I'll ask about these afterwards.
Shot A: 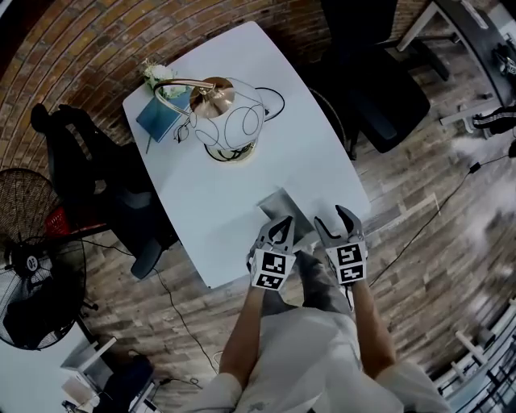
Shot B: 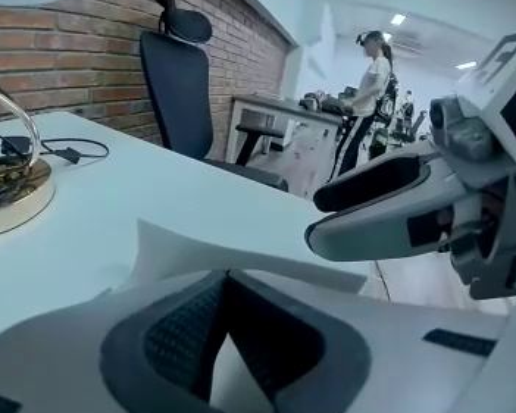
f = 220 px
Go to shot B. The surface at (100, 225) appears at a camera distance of 19.1 centimeters.
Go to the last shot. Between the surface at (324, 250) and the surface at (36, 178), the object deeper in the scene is the surface at (36, 178).
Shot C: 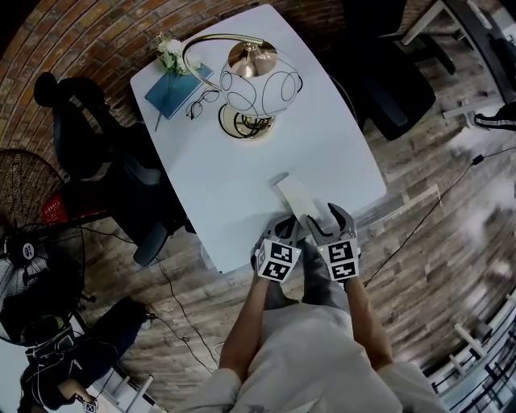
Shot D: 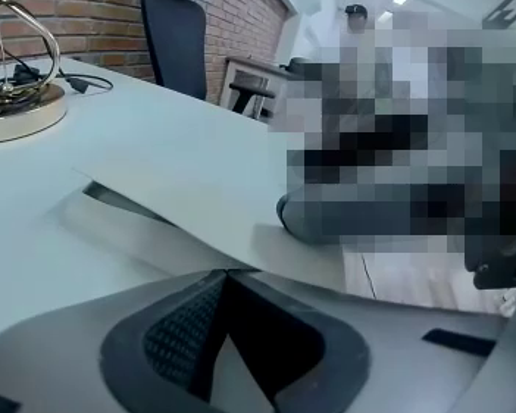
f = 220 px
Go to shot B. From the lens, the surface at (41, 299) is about 11.4 centimeters away.
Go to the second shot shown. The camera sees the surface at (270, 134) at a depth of 103.6 centimeters.
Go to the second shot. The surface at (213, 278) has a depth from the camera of 10.3 centimeters.
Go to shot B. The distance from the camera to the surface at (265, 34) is 155.7 centimeters.
